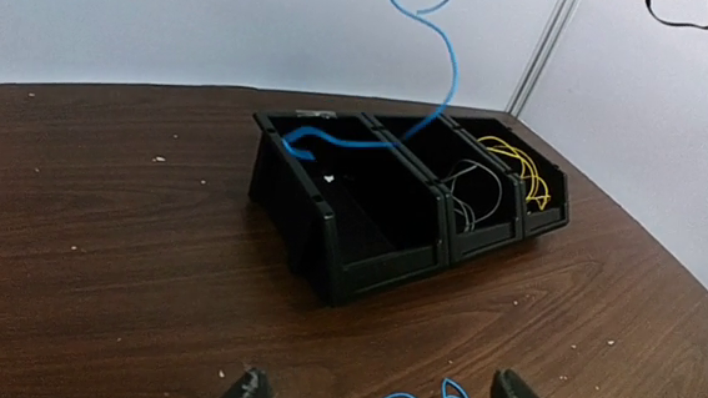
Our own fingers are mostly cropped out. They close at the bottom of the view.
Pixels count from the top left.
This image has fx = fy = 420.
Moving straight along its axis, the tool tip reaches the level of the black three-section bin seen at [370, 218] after 302 millimeters.
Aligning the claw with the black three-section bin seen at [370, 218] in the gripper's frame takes 11 millimeters to the left and 127 millimeters down.
